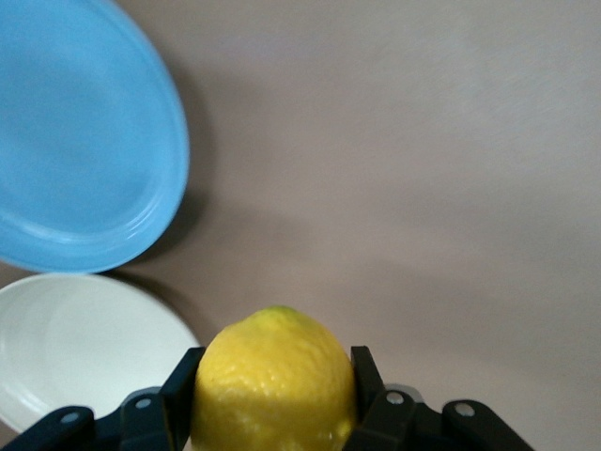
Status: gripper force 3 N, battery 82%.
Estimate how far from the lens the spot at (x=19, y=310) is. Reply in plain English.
The spot at (x=19, y=310) appears at a camera distance of 12.8 inches.
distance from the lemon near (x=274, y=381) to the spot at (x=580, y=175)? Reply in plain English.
The 3D distance between the lemon near (x=274, y=381) and the spot at (x=580, y=175) comes to 10.8 inches.
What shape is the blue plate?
Round
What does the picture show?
A black gripper is around a yellow lemon, with a blue plate and a white dish to the left on a plain greyish-beige surface.
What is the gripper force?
The gripper force is 3 N.
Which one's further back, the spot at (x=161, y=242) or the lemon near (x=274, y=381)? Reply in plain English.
From the camera's viewpoint, the farther of the spot at (x=161, y=242) and the lemon near (x=274, y=381) is the spot at (x=161, y=242).
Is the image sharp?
No, the image looks somewhat soft and grainy.
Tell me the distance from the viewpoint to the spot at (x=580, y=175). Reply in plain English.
The spot at (x=580, y=175) appears at a camera distance of 10.5 inches.
